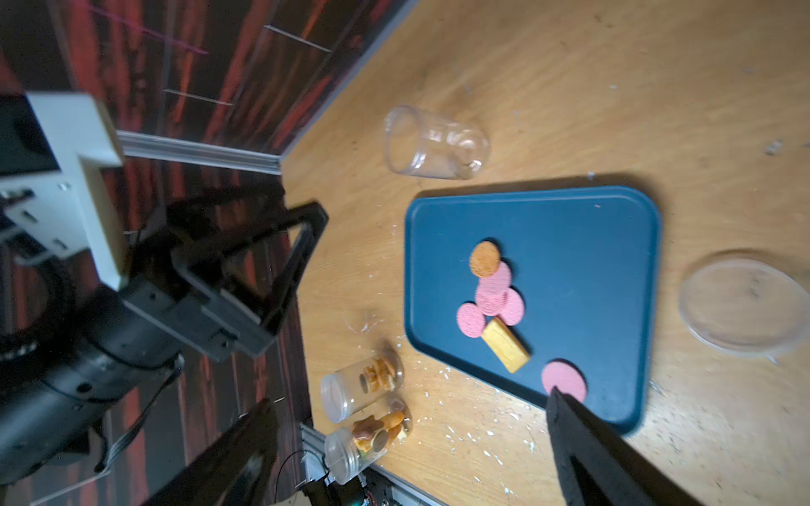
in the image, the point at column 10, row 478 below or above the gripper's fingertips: below
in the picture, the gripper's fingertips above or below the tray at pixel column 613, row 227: below
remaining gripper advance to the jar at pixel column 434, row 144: 24 cm
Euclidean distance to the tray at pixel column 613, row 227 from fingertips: 26 cm
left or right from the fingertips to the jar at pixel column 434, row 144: right
